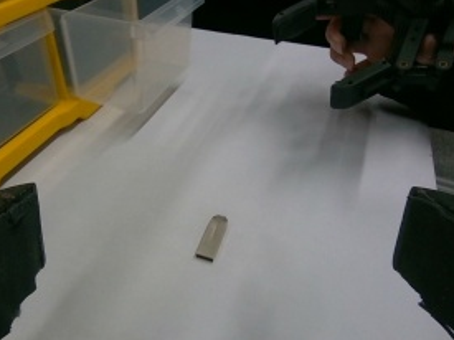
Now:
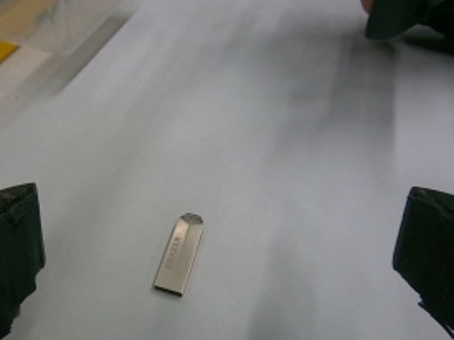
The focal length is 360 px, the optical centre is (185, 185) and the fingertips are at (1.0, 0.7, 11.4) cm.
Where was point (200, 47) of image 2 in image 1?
[229, 109]
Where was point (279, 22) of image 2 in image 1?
[288, 92]
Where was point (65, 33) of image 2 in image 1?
[133, 97]
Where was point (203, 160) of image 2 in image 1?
[229, 184]
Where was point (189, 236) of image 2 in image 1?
[218, 228]
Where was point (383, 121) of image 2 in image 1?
[355, 164]
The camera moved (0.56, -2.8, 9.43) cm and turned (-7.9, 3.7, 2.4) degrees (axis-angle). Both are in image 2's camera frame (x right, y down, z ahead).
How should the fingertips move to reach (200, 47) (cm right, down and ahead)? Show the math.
In image 1: (229, 109)
Lens distortion: small
Without the rotation = (229, 109) rotated by (7.9, -3.7, -2.4) degrees = (202, 54)
Shift in y = 54 - 47 = 7 px, too small to triangulate
Depth by eye ≈ 26.6 cm
Right of the camera = (x - centre x) × depth / focal length = (200 - 185) × 26.6 / 360 = 1.1 cm
Down from the camera = (y - centre y) × depth / focal length = (47 - 185) × 26.6 / 360 = -10.2 cm
Offset = (right, down, depth) - fingertips = (1.1, -10.2, 26.6) - (1.0, 0.7, 11.4) = (0.1, -10.9, 15.2) cm
Is that point where the fingertips would close? no
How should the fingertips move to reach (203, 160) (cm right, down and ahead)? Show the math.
In image 1: (229, 184)
Lens distortion: small
Without the rotation = (229, 184) rotated by (7.9, -3.7, -2.4) degrees = (205, 133)
Shift in y = 133 - 160 = -27 px
Pixels from centre = 133 - 185 = -52 px
Depth = (focal length × move down - pixels from centre × move ahead) / shift = (360 × (-2.8) - (-52) × 9.43) / (-27) = (-1008 - (-490.36)) / (-27) = -517.64 / (-27) = 19.2 cm
Right of the camera = (x - centre x) × depth / focal length = (203 - 185) × 19.2 / 360 = 1.0 cm
Down from the camera = (y - centre y) × depth / focal length = (160 - 185) × 19.2 / 360 = -1.3 cm
Offset = (right, down, depth) - fingertips = (1.0, -1.3, 19.2) - (1.0, 0.7, 11.4) = (0.0, -2.0, 7.8) cm
Is that point where the fingertips would close? no
